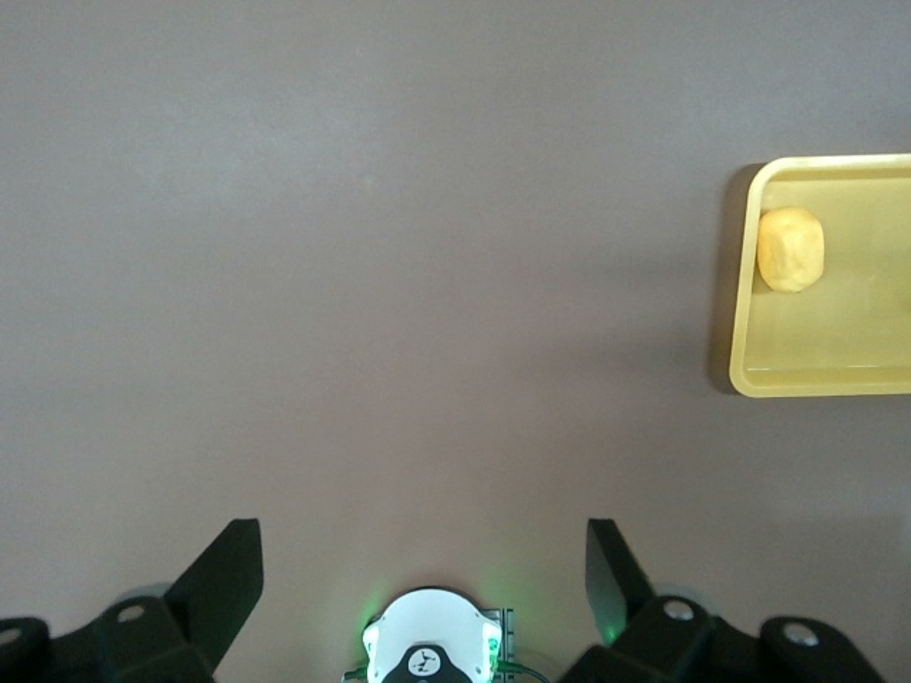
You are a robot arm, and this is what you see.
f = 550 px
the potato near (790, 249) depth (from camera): 55.2 cm
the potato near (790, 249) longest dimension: 8.7 cm
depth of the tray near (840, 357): 62.4 cm
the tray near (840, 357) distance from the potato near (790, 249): 16.6 cm
